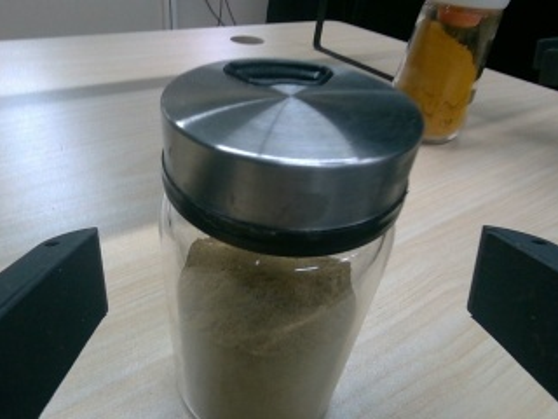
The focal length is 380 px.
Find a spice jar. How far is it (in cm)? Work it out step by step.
Pixel: (438, 74)
Edges: (407, 49), (480, 76)
Span in pixels = √((480 - 407)² + (76 - 49)²) = 78 px
True span ≈ 7.3 cm
Depth = focal length × true span / span in pixels = 380 × 7.3 / 78 = 35.6 cm
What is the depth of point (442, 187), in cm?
30.3
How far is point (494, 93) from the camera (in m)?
0.52
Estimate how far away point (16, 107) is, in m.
0.36
